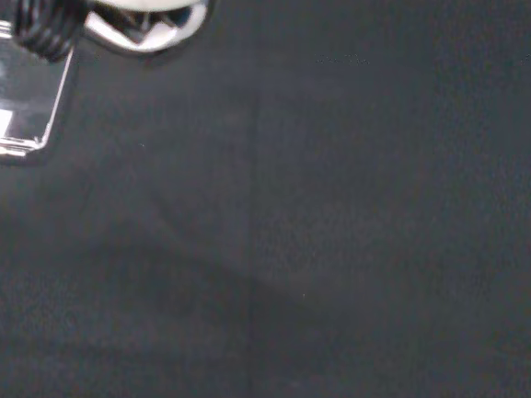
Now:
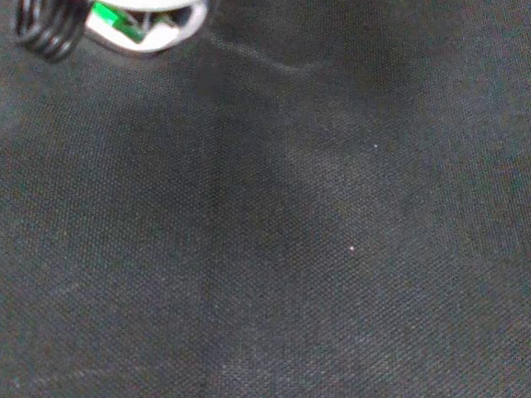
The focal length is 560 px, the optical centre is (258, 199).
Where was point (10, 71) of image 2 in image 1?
[164, 211]
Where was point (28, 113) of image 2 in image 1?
[174, 230]
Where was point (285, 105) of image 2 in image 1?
[281, 228]
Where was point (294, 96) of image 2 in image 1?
[284, 224]
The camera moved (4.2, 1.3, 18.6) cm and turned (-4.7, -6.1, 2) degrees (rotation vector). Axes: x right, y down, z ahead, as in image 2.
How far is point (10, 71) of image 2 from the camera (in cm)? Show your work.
Same point in image 1: (164, 211)
Lens distortion: small
With the camera's turn undone = (164, 211) rotated by (4.7, 6.1, -2) degrees = (224, 167)
Parallax in x = 224 − 10 = 214 px
Pixels from centre = 224 − 258 = -34 px
Depth = (focal length × move right − pixels from centre × move ahead) / parallax = (560 × 4.2 − (-34) × 18.6) / 214 = (2352 − (-632.4)) / 214 = 2984.4 / 214 = 13.9 cm
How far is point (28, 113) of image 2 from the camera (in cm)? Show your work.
Same point in image 1: (174, 230)
Lens distortion: small
With the camera's turn undone = (174, 230) rotated by (4.7, 6.1, -2) degrees = (235, 186)
Parallax in x = 235 − 28 = 207 px
Pixels from centre = 235 − 258 = -23 px
Depth = (focal length × move right − pixels from centre × move ahead) / parallax = (560 × 4.2 − (-23) × 18.6) / 207 = (2352 − (-427.8)) / 207 = 2779.8 / 207 = 13.4 cm
